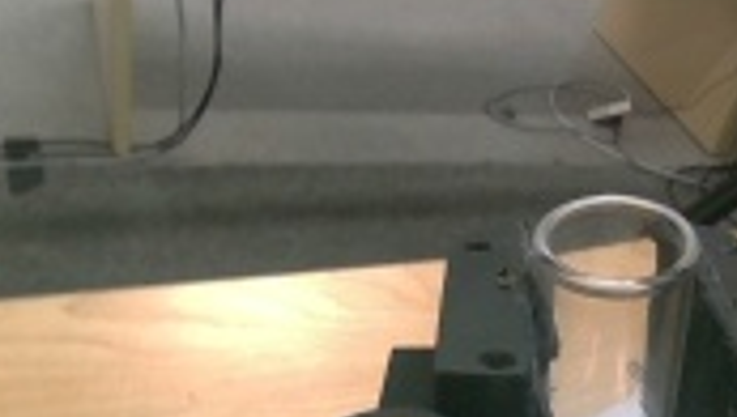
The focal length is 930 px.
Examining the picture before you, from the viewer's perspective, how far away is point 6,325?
313 mm

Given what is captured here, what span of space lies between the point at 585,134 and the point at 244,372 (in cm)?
163.6

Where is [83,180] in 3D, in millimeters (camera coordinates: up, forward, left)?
(38, 1500, 429)

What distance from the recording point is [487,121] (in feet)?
6.036

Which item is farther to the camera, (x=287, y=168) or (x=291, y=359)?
(x=287, y=168)

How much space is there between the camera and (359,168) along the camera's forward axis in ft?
5.384

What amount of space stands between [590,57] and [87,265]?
129.8cm

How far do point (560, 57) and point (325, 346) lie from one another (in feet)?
6.265

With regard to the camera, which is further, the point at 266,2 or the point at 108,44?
the point at 266,2

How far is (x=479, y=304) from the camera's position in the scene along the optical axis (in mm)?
90

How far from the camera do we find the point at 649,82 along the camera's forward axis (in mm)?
2028

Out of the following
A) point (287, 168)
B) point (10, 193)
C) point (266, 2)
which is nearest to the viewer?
point (10, 193)

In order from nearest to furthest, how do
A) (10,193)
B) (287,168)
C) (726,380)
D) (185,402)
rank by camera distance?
(726,380) < (185,402) < (10,193) < (287,168)

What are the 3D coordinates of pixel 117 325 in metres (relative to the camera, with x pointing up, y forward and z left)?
(-0.040, 0.320, 0.082)

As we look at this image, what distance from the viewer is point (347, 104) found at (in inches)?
71.51

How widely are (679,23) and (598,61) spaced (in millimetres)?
267

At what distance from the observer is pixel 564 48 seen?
218.4 centimetres

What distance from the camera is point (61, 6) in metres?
1.950

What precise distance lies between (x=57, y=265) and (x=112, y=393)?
1099mm

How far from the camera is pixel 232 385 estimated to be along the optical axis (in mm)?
304

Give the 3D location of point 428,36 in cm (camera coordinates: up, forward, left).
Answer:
(38.4, 212.1, -14.1)

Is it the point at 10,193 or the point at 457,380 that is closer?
the point at 457,380

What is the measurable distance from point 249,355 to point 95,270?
107.5 cm
